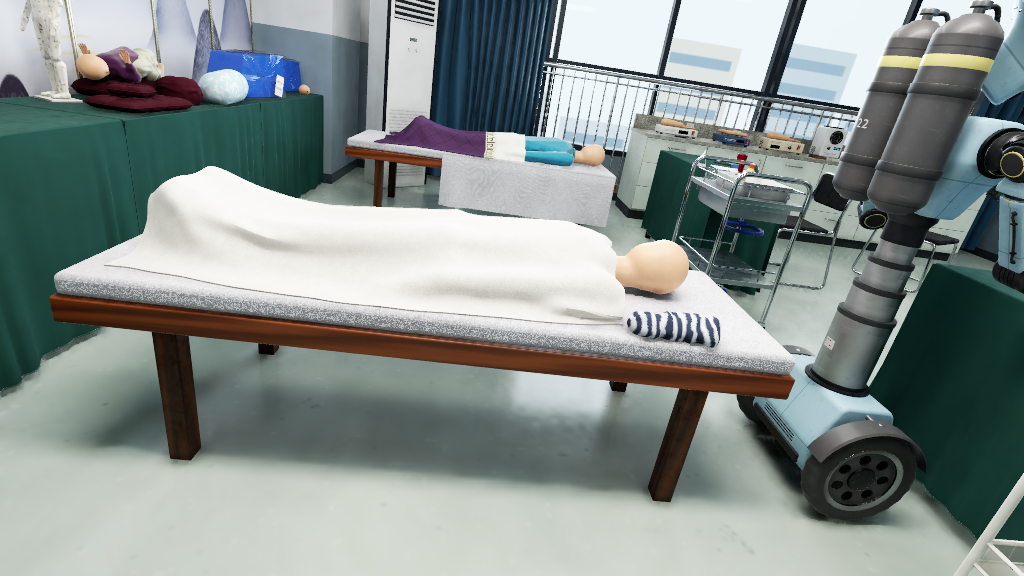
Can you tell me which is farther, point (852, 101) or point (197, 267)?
point (852, 101)

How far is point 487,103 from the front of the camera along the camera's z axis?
5.196 meters

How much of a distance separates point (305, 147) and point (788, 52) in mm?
4992

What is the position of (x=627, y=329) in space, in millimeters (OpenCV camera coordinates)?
(321, 115, 1406)

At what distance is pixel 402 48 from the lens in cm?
444.6

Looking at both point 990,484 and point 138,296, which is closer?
point 138,296

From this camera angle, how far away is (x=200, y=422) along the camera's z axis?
1.621m

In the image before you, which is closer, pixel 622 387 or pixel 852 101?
pixel 622 387

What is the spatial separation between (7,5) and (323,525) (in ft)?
8.214

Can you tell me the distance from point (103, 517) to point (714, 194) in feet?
9.374

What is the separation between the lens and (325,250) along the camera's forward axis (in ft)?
4.737

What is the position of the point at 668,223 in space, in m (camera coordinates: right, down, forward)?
(1.226, -0.505, 3.962)

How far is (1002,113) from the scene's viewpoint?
5.453 m

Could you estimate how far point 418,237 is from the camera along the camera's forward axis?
4.757ft

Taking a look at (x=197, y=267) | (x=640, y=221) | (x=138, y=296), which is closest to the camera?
(x=138, y=296)

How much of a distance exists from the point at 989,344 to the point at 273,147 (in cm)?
378.4

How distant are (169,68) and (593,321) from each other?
3.301 m

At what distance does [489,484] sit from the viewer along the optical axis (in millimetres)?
1556

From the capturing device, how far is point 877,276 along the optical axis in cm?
154.1

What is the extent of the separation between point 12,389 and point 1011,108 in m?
8.194

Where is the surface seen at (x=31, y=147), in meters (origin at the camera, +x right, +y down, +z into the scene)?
(-1.531, -0.448, 1.611)

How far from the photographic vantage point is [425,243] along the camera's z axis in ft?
4.745

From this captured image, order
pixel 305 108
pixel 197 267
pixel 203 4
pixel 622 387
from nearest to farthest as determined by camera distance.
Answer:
1. pixel 197 267
2. pixel 622 387
3. pixel 203 4
4. pixel 305 108
